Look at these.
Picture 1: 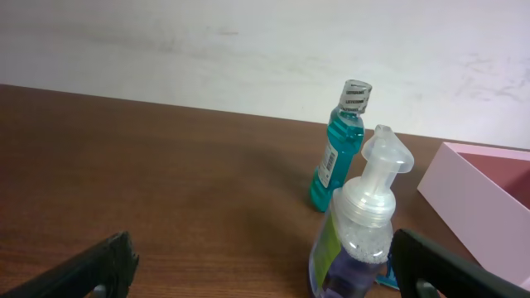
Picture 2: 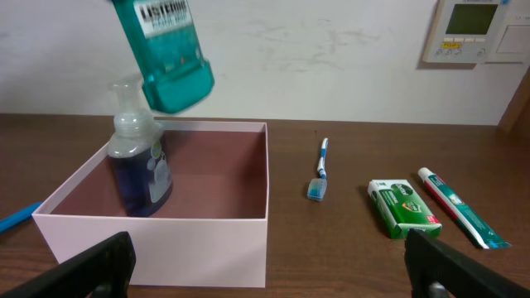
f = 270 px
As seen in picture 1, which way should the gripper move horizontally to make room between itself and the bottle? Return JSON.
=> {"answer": "left"}
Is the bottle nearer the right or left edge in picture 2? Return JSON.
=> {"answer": "left"}
